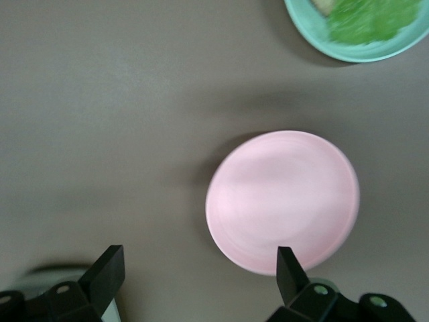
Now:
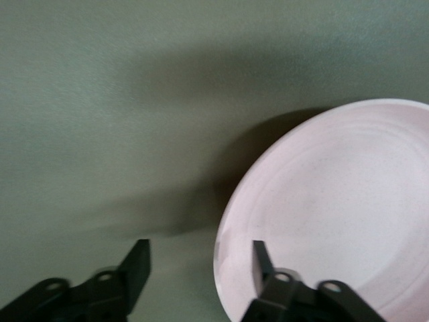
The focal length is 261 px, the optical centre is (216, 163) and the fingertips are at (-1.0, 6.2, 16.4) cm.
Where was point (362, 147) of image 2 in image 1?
[292, 155]
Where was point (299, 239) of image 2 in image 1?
[255, 201]
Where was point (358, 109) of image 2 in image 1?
[286, 134]
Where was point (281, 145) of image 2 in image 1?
[247, 147]
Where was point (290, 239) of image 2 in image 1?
[250, 200]
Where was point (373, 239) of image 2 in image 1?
[298, 209]
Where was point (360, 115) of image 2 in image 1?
[289, 137]
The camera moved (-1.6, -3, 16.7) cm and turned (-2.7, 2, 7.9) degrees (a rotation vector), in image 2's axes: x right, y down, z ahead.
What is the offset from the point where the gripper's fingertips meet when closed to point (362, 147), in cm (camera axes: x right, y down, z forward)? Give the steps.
Same point in image 1: (292, 155)
Lens distortion: small
Without the rotation = (292, 155) rotated by (2.7, -2, -7.9) degrees = (280, 133)
Disparity in x = 280 − 362 = -82 px
Pixels from centre = 280 − 216 = 64 px
Depth = (focal length × move right − pixels from centre × move ahead) / disparity = (261 × (-1.6) − 64 × 16.7) / (-82) = (-417.6 − 1068.8) / (-82) = -1486.4 / (-82) = 18.1 cm
Right of the camera = (x − centre x) × depth / focal length = (362 − 216) × 18.1 / 261 = 10.1 cm
Down from the camera = (y − centre y) × depth / focal length = (147 − 163) × 18.1 / 261 = -1.1 cm
Offset = (right, down, depth) − fingertips = (10.1, -1.1, 18.1) − (-1.0, 6.2, 16.4) = (11.1, -7.3, 1.7) cm
Between the fingers? no
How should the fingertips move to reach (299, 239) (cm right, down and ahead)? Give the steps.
Same point in image 1: (255, 201)
Lens distortion: small
Without the rotation = (255, 201) rotated by (2.7, -2, -7.9) degrees = (250, 183)
Disparity in y = 183 − 239 = -56 px
Pixels from centre = 183 − 163 = 20 px
Depth = (focal length × move down − pixels from centre × move ahead) / disparity = (261 × (-3) − 20 × 16.7) / (-56) = (-783 − 334) / (-56) = -1117 / (-56) = 19.9 cm
Right of the camera = (x − centre x) × depth / focal length = (299 − 216) × 19.9 / 261 = 6.3 cm
Down from the camera = (y − centre y) × depth / focal length = (239 − 163) × 19.9 / 261 = 5.8 cm
Offset = (right, down, depth) − fingertips = (6.3, 5.8, 19.9) − (-1.0, 6.2, 16.4) = (7.3, -0.4, 3.5) cm
Between the fingers? no
